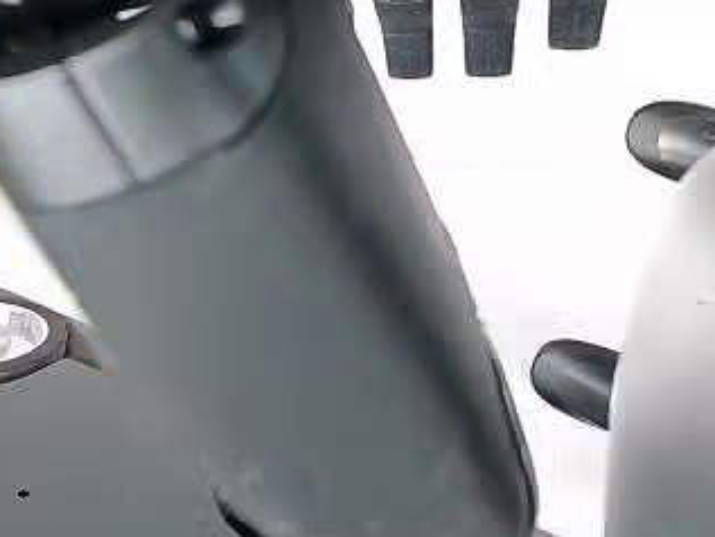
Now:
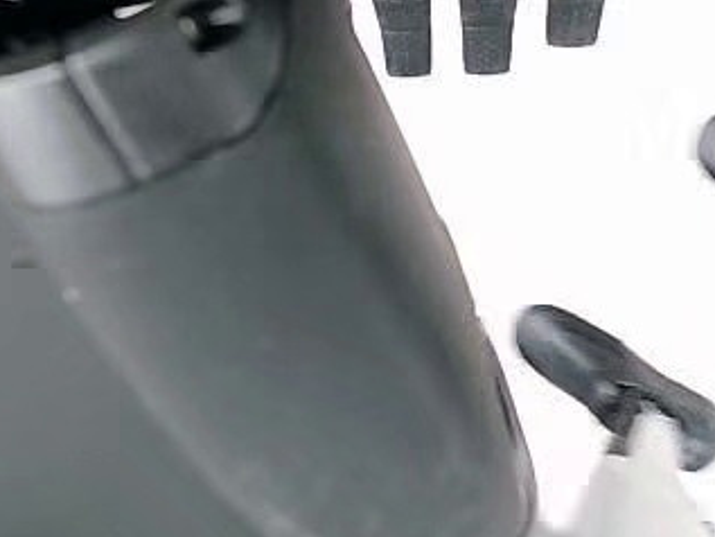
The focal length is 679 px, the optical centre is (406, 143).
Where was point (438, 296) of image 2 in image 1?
on the gripper
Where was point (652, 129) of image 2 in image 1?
[552, 177]
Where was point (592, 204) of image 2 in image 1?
[523, 262]
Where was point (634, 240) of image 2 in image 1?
[572, 283]
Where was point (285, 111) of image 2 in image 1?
on the gripper
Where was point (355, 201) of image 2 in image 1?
on the gripper
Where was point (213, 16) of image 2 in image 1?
on the gripper
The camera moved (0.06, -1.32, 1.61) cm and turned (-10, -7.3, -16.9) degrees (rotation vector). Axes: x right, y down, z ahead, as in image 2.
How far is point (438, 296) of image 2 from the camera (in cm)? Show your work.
In image 1: it moves with the camera, so can't triangulate
Estimated depth ≈ 8.3 cm
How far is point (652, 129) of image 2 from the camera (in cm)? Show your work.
In image 1: (552, 177)
Lens distortion: small
Without the rotation = (552, 177) rotated by (10, 7.3, 16.9) degrees = (645, 114)
Shift in y = 114 - 129 = -15 px
Pixels from centre = 114 - 143 = -29 px
Depth = (focal length * move down - pixels from centre * move ahead) / shift = (679 * (-1.32) - (-29) * 1.61) / (-15) = (-896.28 - (-46.69)) / (-15) = -849.59 / (-15) = 56.6 cm
